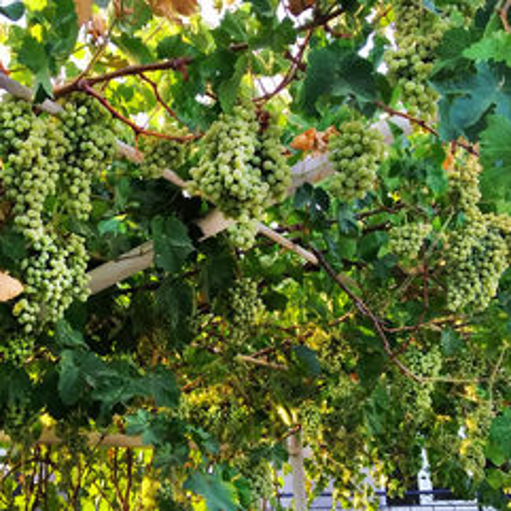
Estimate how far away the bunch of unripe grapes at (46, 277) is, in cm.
128.3
